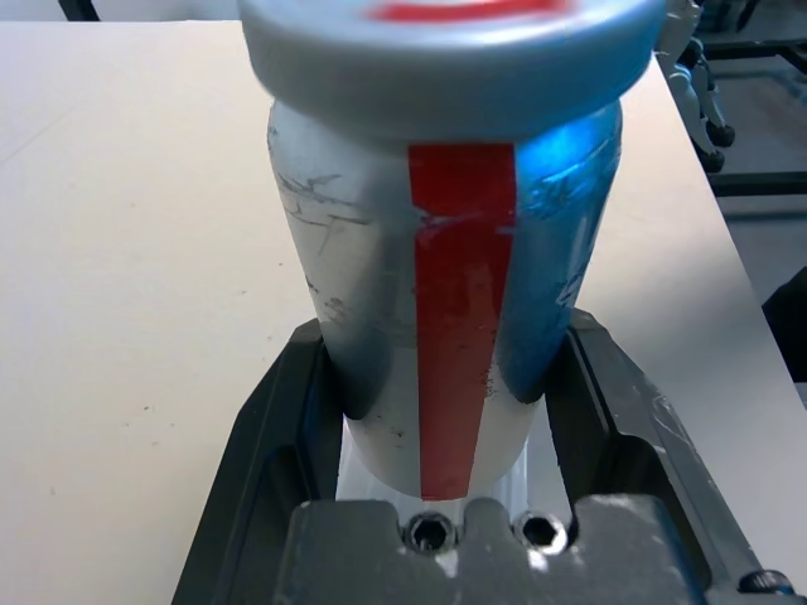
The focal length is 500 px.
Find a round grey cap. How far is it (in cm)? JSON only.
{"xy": [416, 69], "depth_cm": 5.8}
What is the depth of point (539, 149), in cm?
6.8
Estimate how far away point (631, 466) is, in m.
0.09
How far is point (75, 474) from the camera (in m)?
0.22
